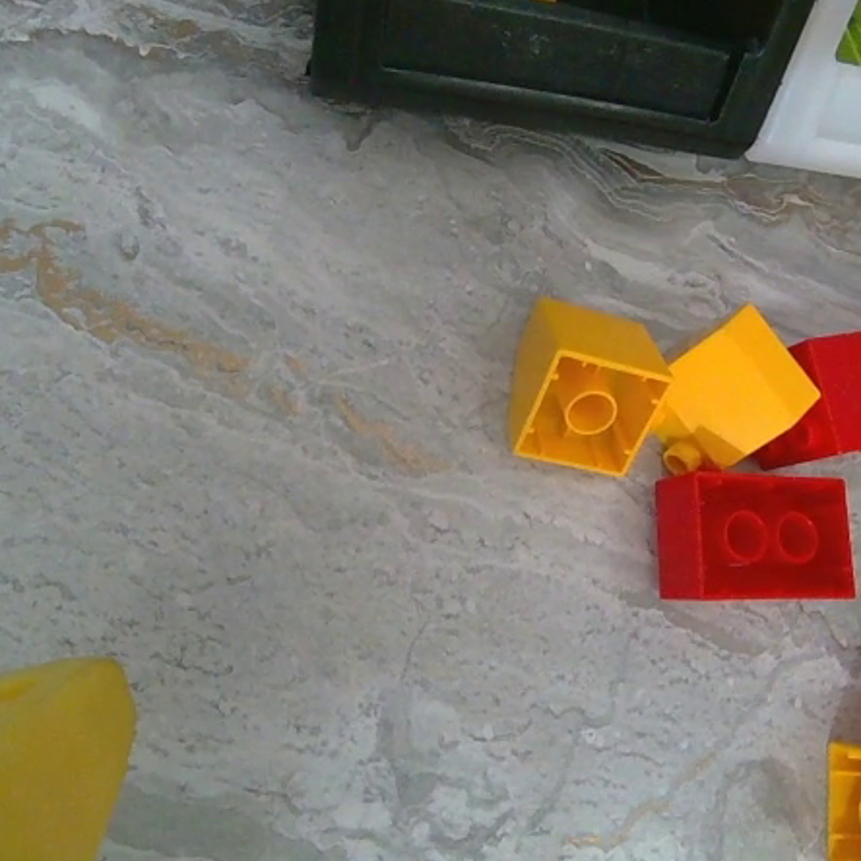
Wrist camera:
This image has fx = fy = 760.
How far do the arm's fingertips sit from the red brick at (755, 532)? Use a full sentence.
The gap from the gripper tips to the red brick at (755, 532) is around 12.2 cm.
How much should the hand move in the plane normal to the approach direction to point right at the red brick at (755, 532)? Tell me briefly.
Go 6.4 cm to the right and 4.0 cm down.
